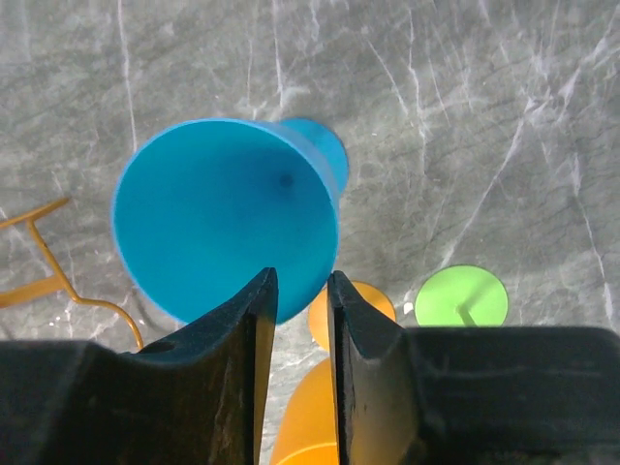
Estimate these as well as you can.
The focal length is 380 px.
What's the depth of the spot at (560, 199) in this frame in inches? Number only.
11.1

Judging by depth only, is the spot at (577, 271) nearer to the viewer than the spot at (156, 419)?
Nope.

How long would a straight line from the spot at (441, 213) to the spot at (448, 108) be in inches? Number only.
3.1

